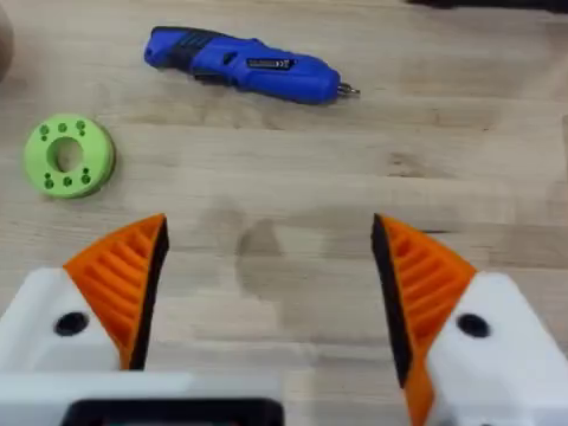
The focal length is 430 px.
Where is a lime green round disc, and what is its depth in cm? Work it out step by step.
Position in the image: (70, 184)
Opposite edges: (24, 155), (114, 155)
Size in the image = 114 − 24 = 90 px
Actual size ≈ 9.2 cm
Depth = focal length × actual size ÷ size in the image = 430 × 9.2 ÷ 90 = 44.0 cm
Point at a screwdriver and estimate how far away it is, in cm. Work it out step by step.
Position in the image: (231, 60)
Opposite edges: (149, 43), (351, 86)
Size in the image = √((351 − 149)² + (86 − 43)²) = 207 px
Actual size ≈ 21.9 cm
Depth = focal length × actual size ÷ size in the image = 430 × 21.9 ÷ 207 = 45.5 cm
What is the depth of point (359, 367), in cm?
45.7
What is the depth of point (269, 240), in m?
0.466
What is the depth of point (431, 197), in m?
0.470
